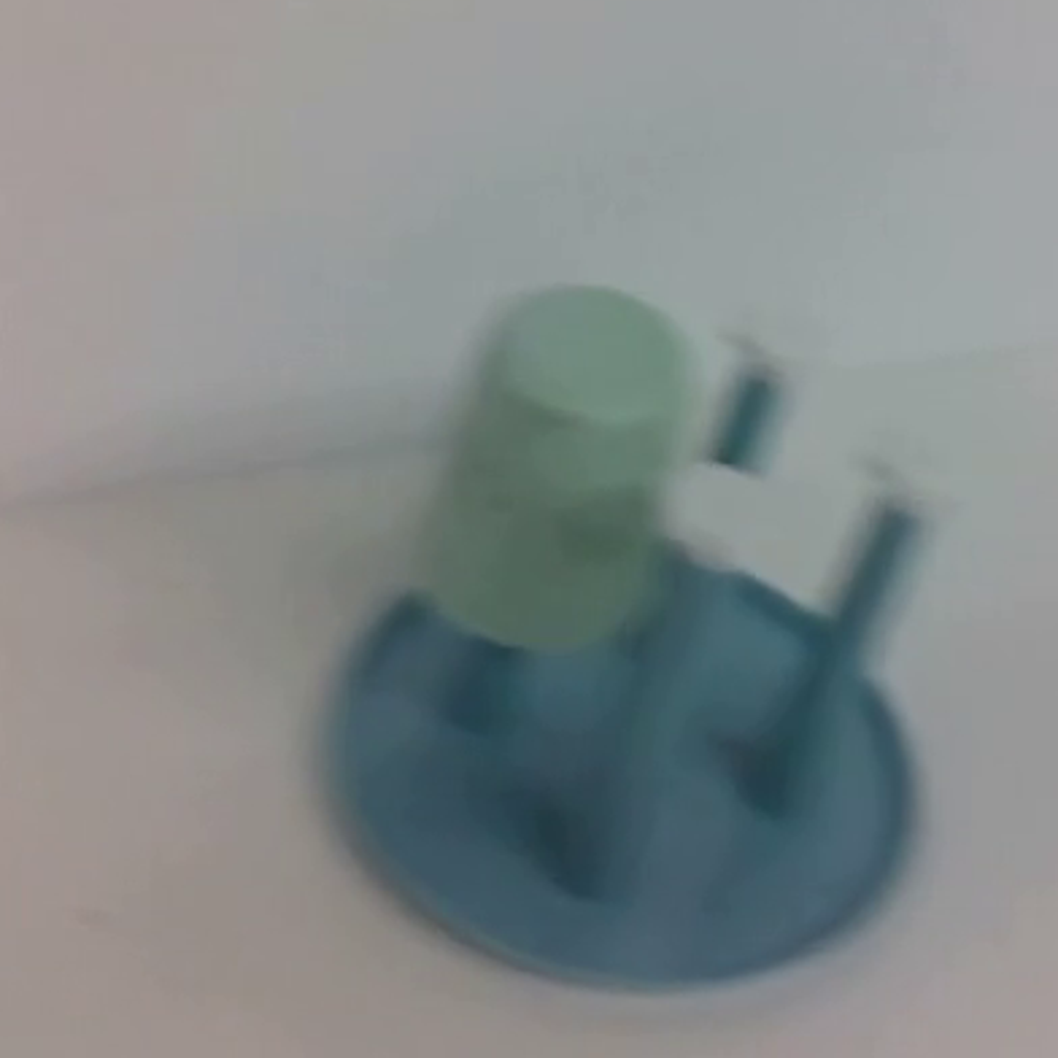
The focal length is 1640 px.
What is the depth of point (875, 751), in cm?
52.1
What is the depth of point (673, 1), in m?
0.558
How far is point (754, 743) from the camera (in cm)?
51.5
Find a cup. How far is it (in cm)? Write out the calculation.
Position in the image: (565, 470)
Endpoints: (507, 643), (628, 297)
Apparent size = sqrt((628 - 507)^2 + (643 - 297)^2) = 367 px
Physical size ≈ 10.5 cm
Depth = focal length * physical size / apparent size = 1640 * 10.5 / 367 = 46.9 cm
